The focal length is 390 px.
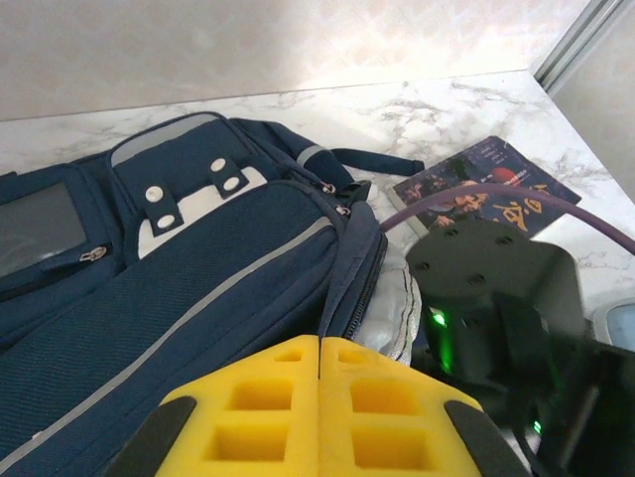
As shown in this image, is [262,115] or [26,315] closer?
[26,315]

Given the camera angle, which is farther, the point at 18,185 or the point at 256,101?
the point at 256,101

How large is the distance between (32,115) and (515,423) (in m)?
0.554

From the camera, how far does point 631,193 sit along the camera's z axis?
0.589 m

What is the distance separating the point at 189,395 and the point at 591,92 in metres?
0.793

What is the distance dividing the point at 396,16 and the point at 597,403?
18.91 inches

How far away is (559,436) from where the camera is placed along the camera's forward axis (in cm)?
16.6

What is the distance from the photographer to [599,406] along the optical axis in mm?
171

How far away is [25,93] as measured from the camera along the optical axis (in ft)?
1.395

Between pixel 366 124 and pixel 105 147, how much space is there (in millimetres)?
334

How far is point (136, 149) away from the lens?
37.6 centimetres

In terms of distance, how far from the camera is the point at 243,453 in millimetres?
62

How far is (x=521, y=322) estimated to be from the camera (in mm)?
150

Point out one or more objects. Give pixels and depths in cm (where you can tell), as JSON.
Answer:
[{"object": "dark book", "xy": [496, 164], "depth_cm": 52.7}, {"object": "navy backpack", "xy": [198, 289]}]

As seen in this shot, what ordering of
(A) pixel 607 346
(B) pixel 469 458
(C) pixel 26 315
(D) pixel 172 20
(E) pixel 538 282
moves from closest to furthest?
1. (B) pixel 469 458
2. (E) pixel 538 282
3. (A) pixel 607 346
4. (C) pixel 26 315
5. (D) pixel 172 20

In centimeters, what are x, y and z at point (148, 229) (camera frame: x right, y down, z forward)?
(-14.7, -0.7, 33.8)

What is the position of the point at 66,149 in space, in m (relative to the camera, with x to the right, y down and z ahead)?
(-0.286, -0.100, 0.441)

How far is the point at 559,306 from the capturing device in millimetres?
148
